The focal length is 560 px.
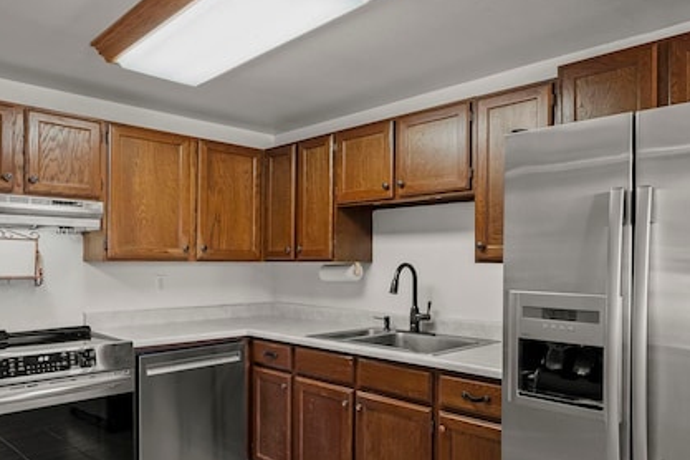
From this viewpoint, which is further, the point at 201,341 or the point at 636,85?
the point at 201,341

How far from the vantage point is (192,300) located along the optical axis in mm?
4004

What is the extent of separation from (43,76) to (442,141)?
2.27m

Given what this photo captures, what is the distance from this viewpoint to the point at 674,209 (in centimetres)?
165

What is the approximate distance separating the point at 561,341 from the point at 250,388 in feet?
7.09

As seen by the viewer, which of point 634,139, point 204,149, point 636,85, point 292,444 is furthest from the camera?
point 204,149

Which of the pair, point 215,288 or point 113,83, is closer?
point 113,83

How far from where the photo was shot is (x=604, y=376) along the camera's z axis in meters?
1.72

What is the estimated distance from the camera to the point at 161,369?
9.88ft

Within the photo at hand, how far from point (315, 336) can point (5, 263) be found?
5.89 ft

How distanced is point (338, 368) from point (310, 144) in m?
1.56

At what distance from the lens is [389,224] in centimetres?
365

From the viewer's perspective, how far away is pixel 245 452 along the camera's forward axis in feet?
11.2

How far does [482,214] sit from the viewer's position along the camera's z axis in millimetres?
2806

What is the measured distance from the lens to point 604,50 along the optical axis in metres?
2.74

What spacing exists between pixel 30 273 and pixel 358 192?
1.98m

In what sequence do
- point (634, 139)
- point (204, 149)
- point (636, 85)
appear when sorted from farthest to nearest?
point (204, 149) → point (636, 85) → point (634, 139)

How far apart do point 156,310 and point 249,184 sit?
109cm

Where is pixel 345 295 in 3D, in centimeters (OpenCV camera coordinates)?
(0, 47, 392)

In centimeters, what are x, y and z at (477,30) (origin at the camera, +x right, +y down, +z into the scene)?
(59, -89, 258)

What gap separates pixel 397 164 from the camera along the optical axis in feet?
10.5

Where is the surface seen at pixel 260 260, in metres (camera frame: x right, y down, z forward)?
(-0.61, 0.23, 4.01)
